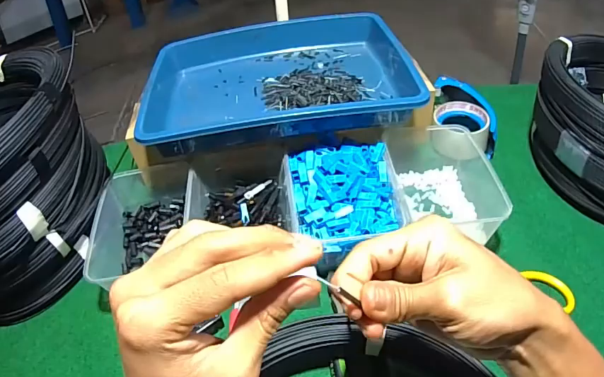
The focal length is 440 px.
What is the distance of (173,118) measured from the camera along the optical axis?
0.562 m

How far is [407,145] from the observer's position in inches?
23.35

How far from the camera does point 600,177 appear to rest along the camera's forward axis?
44.5cm

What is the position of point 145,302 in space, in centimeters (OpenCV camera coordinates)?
(-6.6, 4.6, 17.0)

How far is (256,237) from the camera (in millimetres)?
198

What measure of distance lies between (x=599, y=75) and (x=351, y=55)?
40.9cm

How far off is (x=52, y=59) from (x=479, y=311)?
20.62 inches

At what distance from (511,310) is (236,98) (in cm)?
47.0

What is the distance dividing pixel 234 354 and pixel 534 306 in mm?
159

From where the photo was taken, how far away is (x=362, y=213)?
46.5cm

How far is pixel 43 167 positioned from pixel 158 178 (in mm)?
219

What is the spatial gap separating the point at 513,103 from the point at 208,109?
0.510 meters

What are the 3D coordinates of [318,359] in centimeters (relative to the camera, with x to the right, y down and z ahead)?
(1.5, 16.0, 38.8)

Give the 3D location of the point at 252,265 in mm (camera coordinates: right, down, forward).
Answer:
(-21, 32, 182)

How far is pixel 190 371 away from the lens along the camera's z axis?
0.178 metres

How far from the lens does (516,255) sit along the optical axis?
0.464m

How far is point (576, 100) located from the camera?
1.453ft

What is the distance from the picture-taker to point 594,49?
0.547 meters
